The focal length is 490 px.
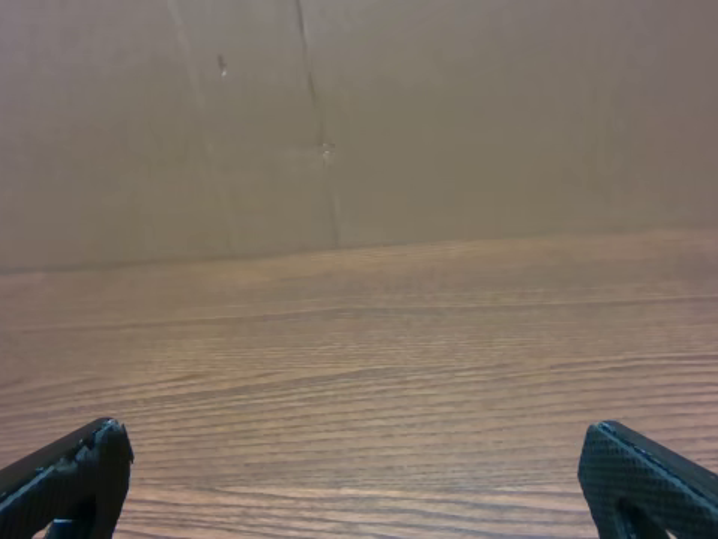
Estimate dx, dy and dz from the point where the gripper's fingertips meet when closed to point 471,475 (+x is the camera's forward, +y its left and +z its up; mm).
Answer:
(209, -72, -94)

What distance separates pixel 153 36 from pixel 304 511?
52.7 cm

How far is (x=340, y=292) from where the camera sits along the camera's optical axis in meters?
0.541

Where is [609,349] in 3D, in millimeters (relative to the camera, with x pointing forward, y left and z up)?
(396, -204, -65)

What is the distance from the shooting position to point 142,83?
57.5cm

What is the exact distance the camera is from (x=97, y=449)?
8.4 cm

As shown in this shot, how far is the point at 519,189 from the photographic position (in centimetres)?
58.6

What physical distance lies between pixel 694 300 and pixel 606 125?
0.218 meters

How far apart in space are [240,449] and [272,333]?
0.151 m

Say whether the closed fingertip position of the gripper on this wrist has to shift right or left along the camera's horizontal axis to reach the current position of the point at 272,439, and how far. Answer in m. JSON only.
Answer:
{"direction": "left", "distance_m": 0.062}

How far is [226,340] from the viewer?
1.572 feet

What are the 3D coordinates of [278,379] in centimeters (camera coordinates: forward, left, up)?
(41.5, 6.9, -9.4)

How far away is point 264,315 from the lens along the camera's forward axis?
1.695ft

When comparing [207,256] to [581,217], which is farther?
[207,256]

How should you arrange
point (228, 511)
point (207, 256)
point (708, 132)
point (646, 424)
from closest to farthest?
point (228, 511)
point (646, 424)
point (708, 132)
point (207, 256)

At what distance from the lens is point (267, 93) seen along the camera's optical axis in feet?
1.857

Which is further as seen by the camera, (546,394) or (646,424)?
(546,394)

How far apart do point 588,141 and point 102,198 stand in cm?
61.9

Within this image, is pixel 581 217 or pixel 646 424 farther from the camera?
pixel 581 217

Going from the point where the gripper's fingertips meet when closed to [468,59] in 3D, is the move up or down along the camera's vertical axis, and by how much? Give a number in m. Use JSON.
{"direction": "up", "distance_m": 0.264}

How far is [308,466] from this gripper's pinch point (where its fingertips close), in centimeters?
25.4

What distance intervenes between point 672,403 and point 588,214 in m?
0.308

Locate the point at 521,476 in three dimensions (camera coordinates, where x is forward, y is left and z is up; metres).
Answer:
(0.298, -0.100, -0.127)

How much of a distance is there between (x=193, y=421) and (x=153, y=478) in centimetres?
5.6

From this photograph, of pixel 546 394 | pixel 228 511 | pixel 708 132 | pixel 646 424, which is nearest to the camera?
pixel 228 511

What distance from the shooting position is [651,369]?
370mm

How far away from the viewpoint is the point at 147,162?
2.033 feet
